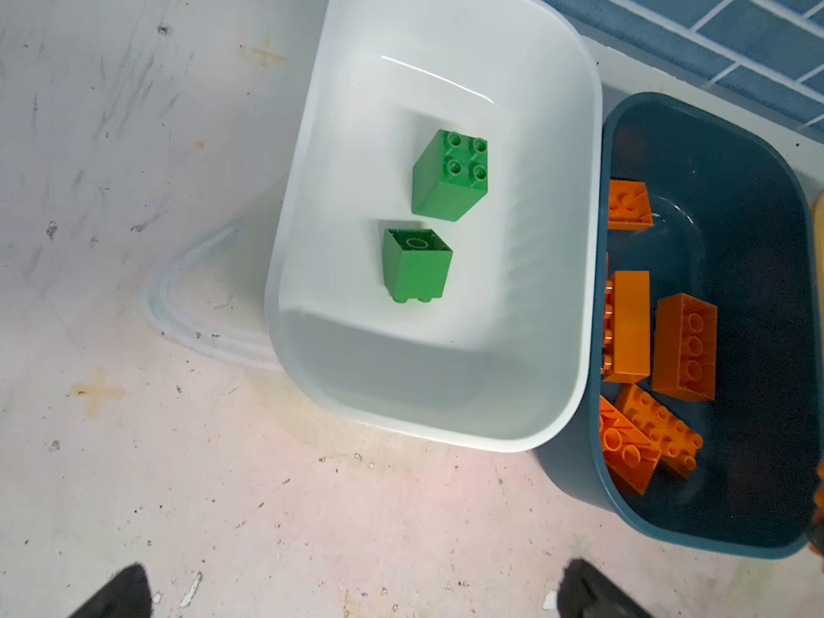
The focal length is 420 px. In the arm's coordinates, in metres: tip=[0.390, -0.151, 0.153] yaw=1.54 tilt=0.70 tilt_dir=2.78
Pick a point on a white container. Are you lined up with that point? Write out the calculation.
White container: pixel (441, 48)
Spot straight below the gripper: (277, 488)
Gap right in the image ≈ 0.094 m
Gap up in the image ≈ 0.257 m
Image right, in the arm's axes = (cos(yaw), sin(yaw)) = (cos(1.54), sin(1.54)) = (0.031, 1.000)
Image up, in the arm's axes = (-sin(yaw), cos(yaw)) = (-1.000, 0.031)
Move = gap right * image right + gap up * image up = 0.094 * (0.031, 1.000) + 0.257 * (-1.000, 0.031) = (-0.254, 0.102) m
New position = tip + move = (0.390, -0.151) + (-0.254, 0.102) = (0.136, -0.049) m
Distance to move = sqrt((-0.254)^2 + 0.102^2) = 0.274 m
Lined up (within 0.02 m)? 0.274 >= 0.02, so no
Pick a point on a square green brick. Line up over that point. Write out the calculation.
Square green brick: pixel (416, 255)
Spot straight below the gripper: (277, 488)
Gap right in the image ≈ 0.069 m
Gap up in the image ≈ 0.118 m
Image right, in the arm's axes = (cos(yaw), sin(yaw)) = (cos(1.54), sin(1.54)) = (0.031, 1.000)
Image up, in the arm's axes = (-sin(yaw), cos(yaw)) = (-1.000, 0.031)
Move = gap right * image right + gap up * image up = 0.069 * (0.031, 1.000) + 0.118 * (-1.000, 0.031) = (-0.116, 0.073) m
New position = tip + move = (0.390, -0.151) + (-0.116, 0.073) = (0.274, -0.078) m
Distance to move = sqrt((-0.116)^2 + 0.073^2) = 0.137 m
Lined up already (within 0.02 m)? 0.137 >= 0.02, so no
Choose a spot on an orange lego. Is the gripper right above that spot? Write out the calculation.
Orange lego: pixel (686, 318)
Spot straight below the gripper: (277, 488)
Gap right in the image ≈ 0.275 m
Gap up in the image ≈ 0.099 m
Image right, in the arm's axes = (cos(yaw), sin(yaw)) = (cos(1.54), sin(1.54)) = (0.031, 1.000)
Image up, in the arm's axes = (-sin(yaw), cos(yaw)) = (-1.000, 0.031)
Move = gap right * image right + gap up * image up = 0.275 * (0.031, 1.000) + 0.099 * (-1.000, 0.031) = (-0.090, 0.278) m
New position = tip + move = (0.390, -0.151) + (-0.090, 0.278) = (0.300, 0.127) m
Distance to move = sqrt((-0.090)^2 + 0.278^2) = 0.292 m
Lined up (within 0.02 m)? 0.292 >= 0.02, so no
